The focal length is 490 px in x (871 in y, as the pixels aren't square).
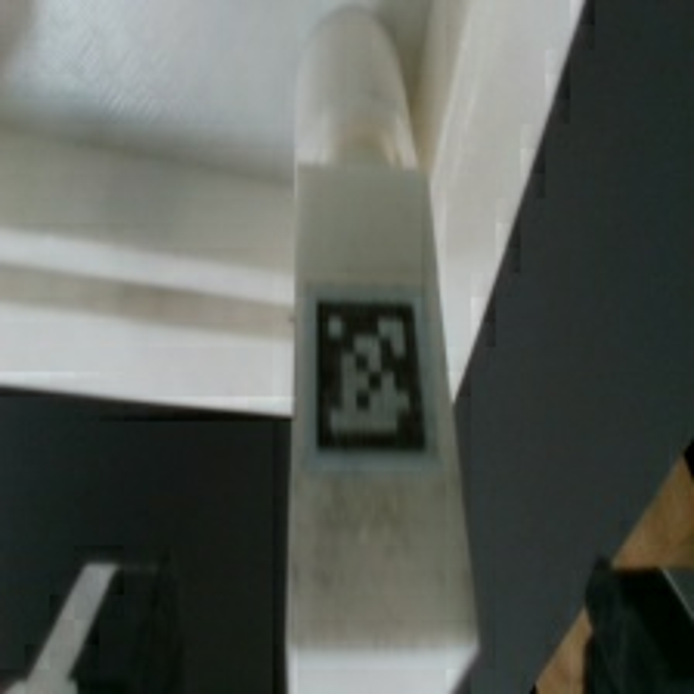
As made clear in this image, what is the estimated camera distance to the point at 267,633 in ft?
0.932

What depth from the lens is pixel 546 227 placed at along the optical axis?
0.570 feet

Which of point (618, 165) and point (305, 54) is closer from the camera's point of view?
point (305, 54)

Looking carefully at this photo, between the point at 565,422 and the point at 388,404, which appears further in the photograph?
the point at 565,422

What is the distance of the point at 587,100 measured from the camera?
0.153m

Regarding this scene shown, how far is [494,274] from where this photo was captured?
14.3 centimetres

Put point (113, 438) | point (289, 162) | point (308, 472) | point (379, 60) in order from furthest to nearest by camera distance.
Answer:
point (113, 438)
point (289, 162)
point (379, 60)
point (308, 472)

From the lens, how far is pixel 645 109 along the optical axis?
157 millimetres

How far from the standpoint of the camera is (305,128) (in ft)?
0.417

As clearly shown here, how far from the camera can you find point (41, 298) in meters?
0.137

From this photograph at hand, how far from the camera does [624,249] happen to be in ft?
0.596

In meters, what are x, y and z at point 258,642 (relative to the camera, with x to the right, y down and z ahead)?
(-0.055, 0.100, 0.288)

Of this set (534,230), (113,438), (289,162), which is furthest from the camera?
(113,438)

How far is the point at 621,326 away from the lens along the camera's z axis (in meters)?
0.200

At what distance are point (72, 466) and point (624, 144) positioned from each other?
8.72 inches

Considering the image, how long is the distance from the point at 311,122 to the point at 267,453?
0.110 meters

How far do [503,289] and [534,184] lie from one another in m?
0.027

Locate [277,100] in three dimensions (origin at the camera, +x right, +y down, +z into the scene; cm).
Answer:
(-2.2, -3.9, 14.2)

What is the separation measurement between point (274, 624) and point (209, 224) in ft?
0.574

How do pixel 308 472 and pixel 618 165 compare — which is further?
pixel 618 165

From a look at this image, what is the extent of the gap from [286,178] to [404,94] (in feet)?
0.133

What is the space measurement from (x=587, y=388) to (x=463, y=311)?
97 mm

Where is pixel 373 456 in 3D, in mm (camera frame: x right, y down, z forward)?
(4, 12, 91)
